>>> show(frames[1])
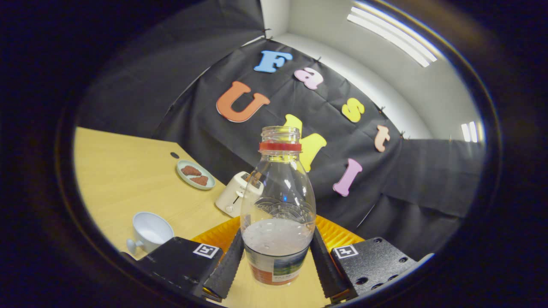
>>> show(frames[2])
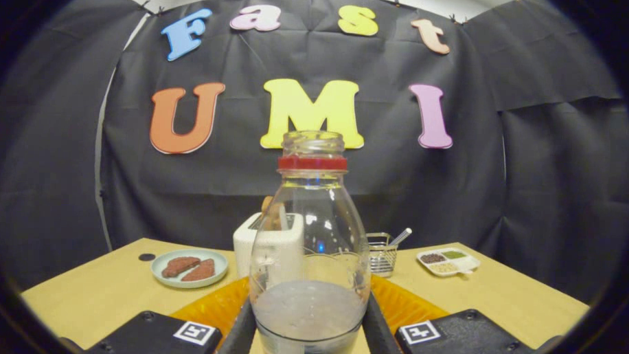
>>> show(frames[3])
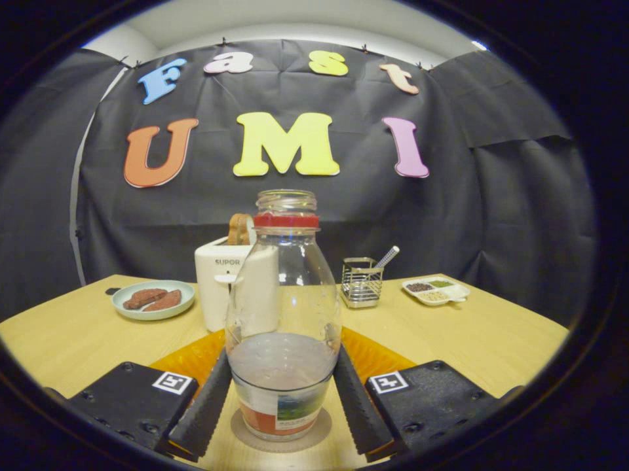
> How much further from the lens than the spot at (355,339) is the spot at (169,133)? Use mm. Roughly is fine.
452 millimeters
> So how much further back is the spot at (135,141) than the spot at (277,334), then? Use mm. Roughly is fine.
454 millimeters
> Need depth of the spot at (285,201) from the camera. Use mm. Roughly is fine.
93 millimeters
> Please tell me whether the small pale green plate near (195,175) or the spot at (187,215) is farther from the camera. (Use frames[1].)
the small pale green plate near (195,175)
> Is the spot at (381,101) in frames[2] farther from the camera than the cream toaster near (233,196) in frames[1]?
yes
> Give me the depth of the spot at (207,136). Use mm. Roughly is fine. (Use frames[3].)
590 millimeters
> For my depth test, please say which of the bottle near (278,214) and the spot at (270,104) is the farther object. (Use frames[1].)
the spot at (270,104)
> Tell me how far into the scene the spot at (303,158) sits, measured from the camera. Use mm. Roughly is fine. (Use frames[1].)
871 millimeters
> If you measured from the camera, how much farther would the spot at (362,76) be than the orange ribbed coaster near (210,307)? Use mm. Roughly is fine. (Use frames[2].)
668 millimeters
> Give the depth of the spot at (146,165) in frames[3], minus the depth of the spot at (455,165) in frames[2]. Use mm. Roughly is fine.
-198 millimeters
